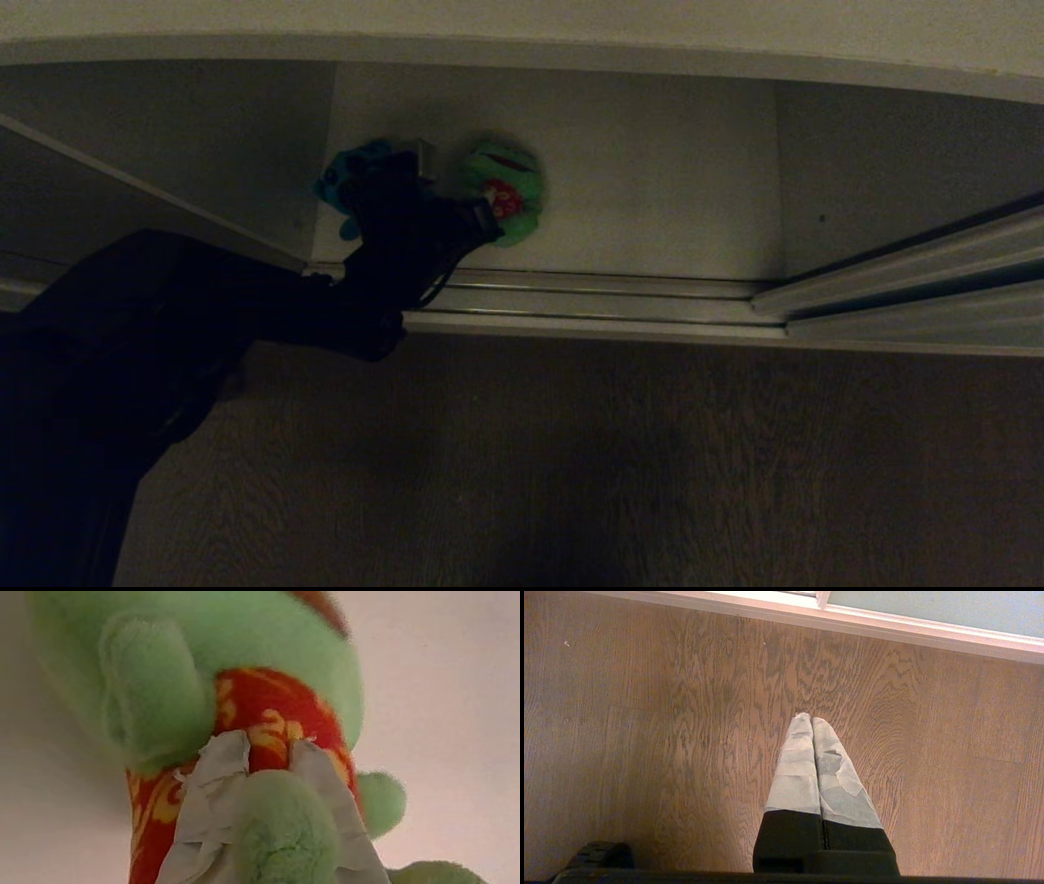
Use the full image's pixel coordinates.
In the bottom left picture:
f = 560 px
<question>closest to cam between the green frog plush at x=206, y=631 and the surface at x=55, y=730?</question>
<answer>green frog plush at x=206, y=631</answer>
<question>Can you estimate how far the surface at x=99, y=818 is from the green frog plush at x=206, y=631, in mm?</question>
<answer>89</answer>
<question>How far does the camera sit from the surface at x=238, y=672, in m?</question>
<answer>0.144</answer>
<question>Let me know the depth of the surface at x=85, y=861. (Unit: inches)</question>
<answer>7.6</answer>
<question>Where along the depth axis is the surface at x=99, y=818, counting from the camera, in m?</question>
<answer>0.200</answer>
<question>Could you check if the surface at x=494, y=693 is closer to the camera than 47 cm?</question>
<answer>Yep</answer>
